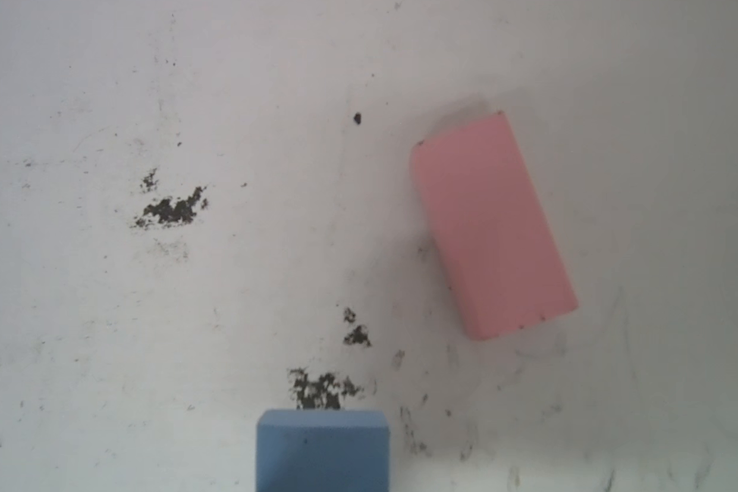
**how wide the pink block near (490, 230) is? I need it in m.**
0.032

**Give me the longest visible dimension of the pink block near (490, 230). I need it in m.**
0.059

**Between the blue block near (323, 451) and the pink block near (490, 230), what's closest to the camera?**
blue block

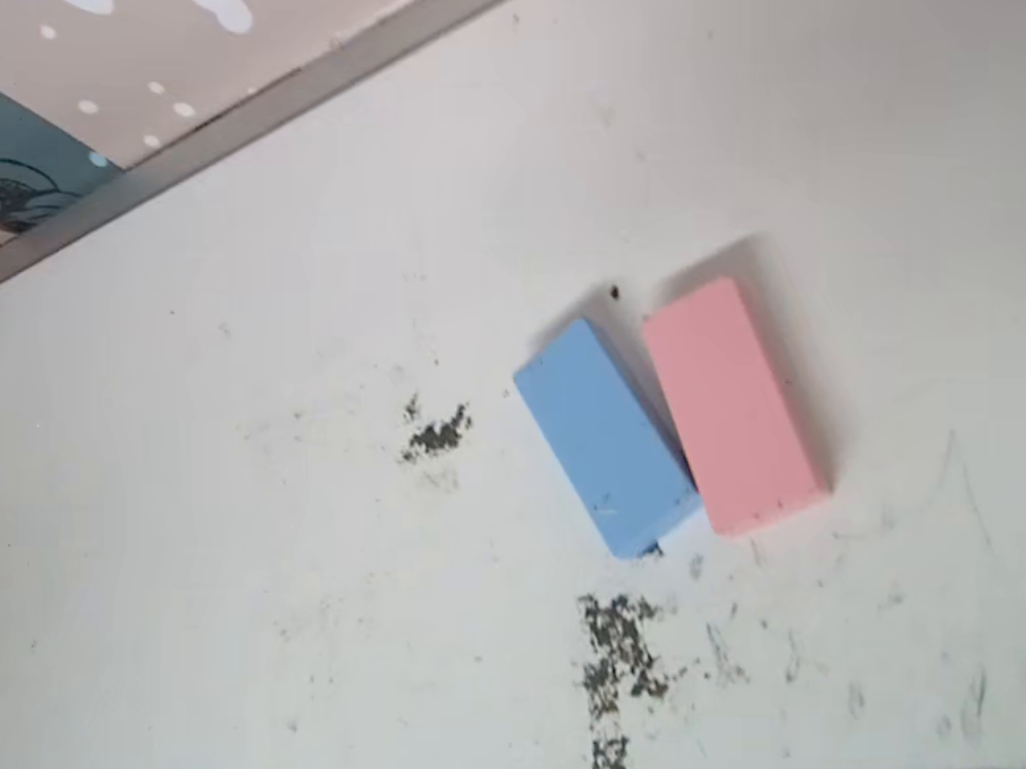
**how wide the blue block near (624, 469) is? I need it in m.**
0.028

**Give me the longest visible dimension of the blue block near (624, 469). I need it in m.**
0.061

